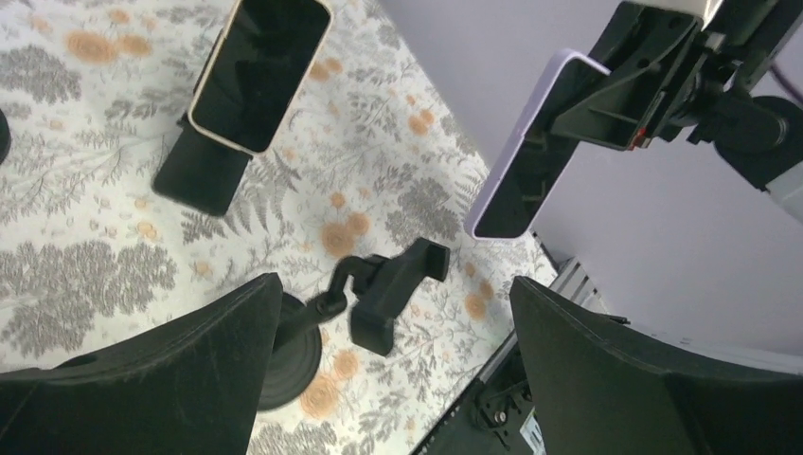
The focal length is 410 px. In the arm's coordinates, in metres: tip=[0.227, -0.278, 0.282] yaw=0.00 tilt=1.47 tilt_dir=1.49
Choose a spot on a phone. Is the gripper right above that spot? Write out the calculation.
Phone: pixel (530, 163)
Spot straight below the gripper: (211, 398)
Gap right in the image ≈ 0.137 m
Gap up in the image ≈ 0.146 m
Image right, in the arm's axes = (cos(yaw), sin(yaw)) = (cos(0.00), sin(0.00)) = (1.000, 0.000)
Image up, in the arm's axes = (-sin(yaw), cos(yaw)) = (0.000, 1.000)
Move = gap right · image right + gap up · image up = 0.137 · (1.000, 0.000) + 0.146 · (0.000, 1.000) = (0.137, 0.146) m
New position = tip + move = (0.227, -0.278) + (0.137, 0.146) = (0.364, -0.132) m
Length of the move = √(0.137² + 0.146²) = 0.200 m
Lined up (within 0.02 m)? 0.200 ≥ 0.02, so no
